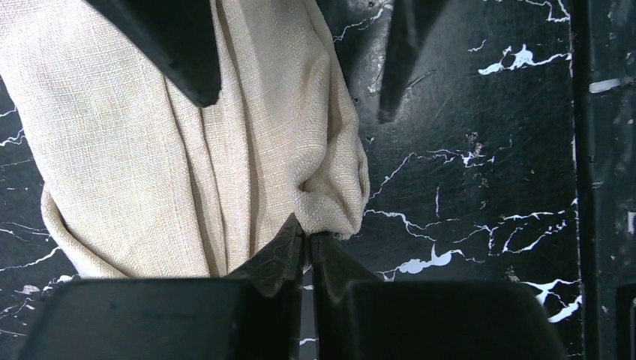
required lateral move for the cloth at x=179, y=180: Left
tool tip to the cloth at x=179, y=180 along axis: 18 millimeters
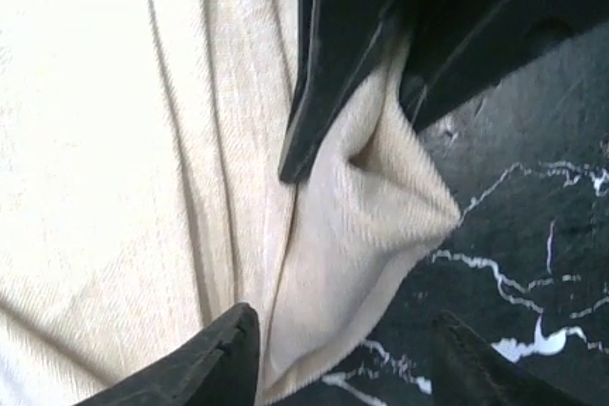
required lateral move for the cloth at x=90, y=19: Left
tool tip to the cloth at x=90, y=19 along axis: 74 millimeters
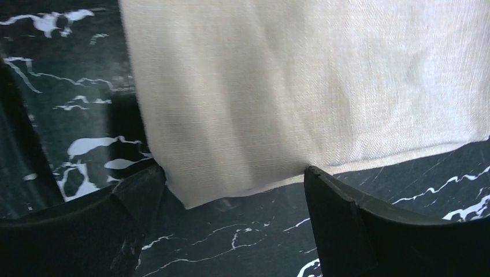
required lateral move for the cloth at x=337, y=85: Right
tool tip to the cloth at x=337, y=85 along axis: 41 millimeters
